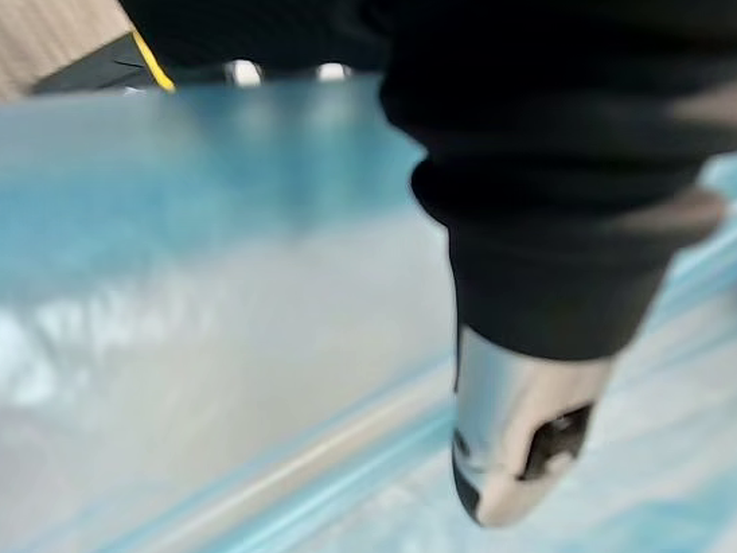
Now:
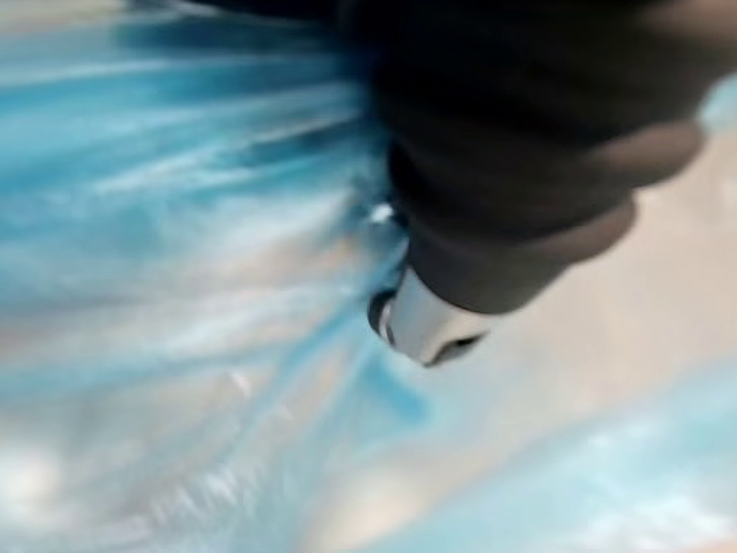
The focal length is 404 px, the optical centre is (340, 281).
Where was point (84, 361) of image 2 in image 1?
out of view
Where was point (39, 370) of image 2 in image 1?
out of view
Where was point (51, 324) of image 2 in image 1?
out of view
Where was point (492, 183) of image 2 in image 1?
on the gripper
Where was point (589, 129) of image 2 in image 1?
on the gripper
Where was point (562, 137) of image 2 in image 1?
on the gripper
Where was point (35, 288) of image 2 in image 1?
out of view
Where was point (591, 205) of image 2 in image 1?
on the gripper
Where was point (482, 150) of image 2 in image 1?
on the gripper
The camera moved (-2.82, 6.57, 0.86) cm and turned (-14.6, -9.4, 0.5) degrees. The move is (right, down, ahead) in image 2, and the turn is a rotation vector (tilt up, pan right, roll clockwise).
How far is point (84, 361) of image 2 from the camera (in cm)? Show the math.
Match in image 1: out of view, so can't triangulate
Depth ≈ 14.6 cm
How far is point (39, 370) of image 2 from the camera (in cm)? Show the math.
Match in image 1: out of view, so can't triangulate
Depth ≈ 14.0 cm
